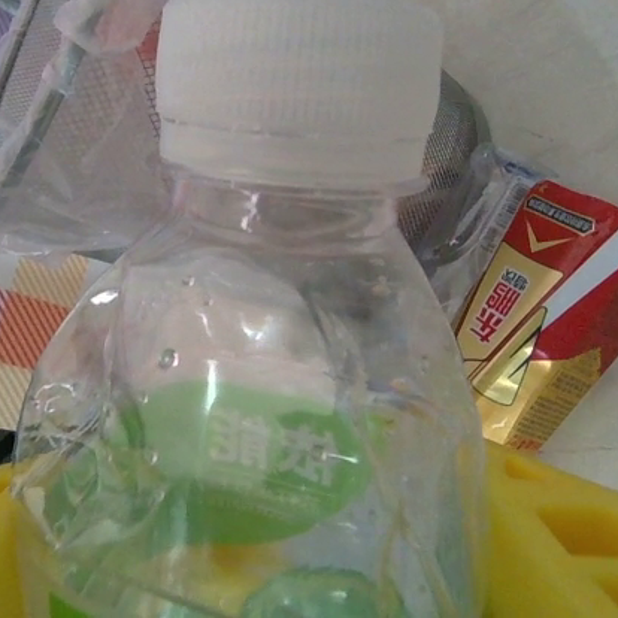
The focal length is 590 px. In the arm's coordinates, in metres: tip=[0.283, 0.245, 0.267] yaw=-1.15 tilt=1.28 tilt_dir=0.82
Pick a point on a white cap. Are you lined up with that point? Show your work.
White cap: at (291, 78)
Spot straight below the gripper: right of the image
Offset right in the image ≈ 0.042 m (as if seen from straight overhead; perspective puts the point's pixel left of the landing spot)
Offset up in the image ≈ 0.038 m
Image right, in the arm's axes = (cos(yaw), sin(yaw)) = (cos(-1.15), sin(-1.15)) = (0.408, -0.913)
Image up, in the arm's axes = (-sin(yaw), cos(yaw)) = (0.913, 0.408)
Move = offset right × image right + offset up × image up = 0.042 × (0.408, -0.913) + 0.038 × (0.913, 0.408) = (0.052, -0.023) m
Target = tip + move = (0.283, 0.245) + (0.052, -0.023) = (0.335, 0.222) m
Distance to move = √(0.052² + (-0.023)²) = 0.057 m
Lined up (within 0.02 m)? 0.057 ≥ 0.02, so no
